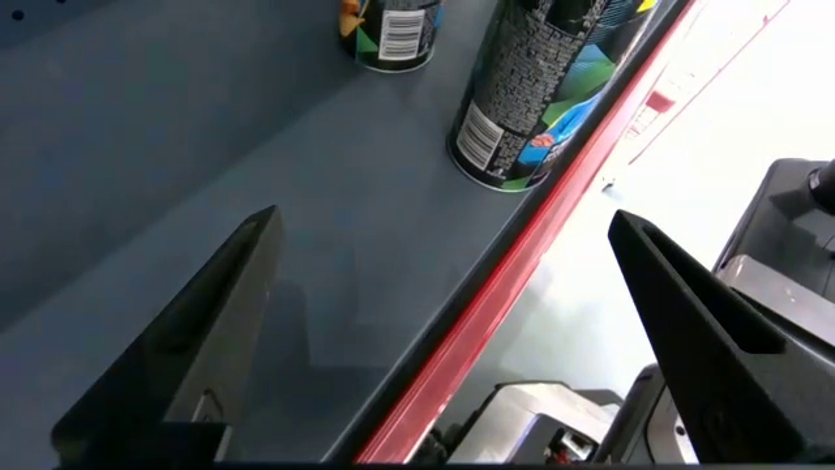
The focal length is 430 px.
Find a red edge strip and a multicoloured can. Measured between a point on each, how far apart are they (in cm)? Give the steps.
Red edge strip: at (393, 444), depth ≈ 18.1 cm
Multicoloured can: at (557, 43), depth ≈ 17.0 cm
Gap in the image plane ≈ 17.9 cm
Depth gap = 18.1 - 17.0 = 1.1 cm
Straight-line distance = sqrt(gap in the image plane^2 + depth gap^2) = sqrt(17.9^2 + 1.1^2) = 17.9 cm
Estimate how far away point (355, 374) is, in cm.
18.8
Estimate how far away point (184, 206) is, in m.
0.22
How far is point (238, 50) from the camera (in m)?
0.28
